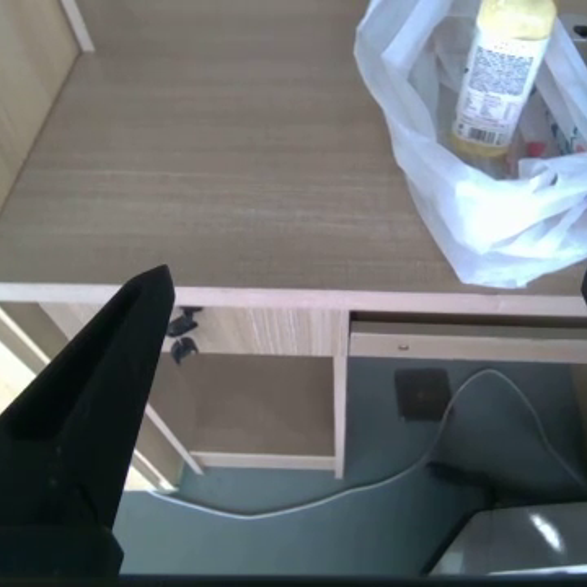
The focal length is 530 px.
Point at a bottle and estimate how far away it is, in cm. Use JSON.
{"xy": [491, 95], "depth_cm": 43.9}
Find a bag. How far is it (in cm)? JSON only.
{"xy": [519, 227], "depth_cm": 36.2}
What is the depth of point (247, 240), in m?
0.44
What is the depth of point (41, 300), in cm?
44.2
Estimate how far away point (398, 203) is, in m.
0.47
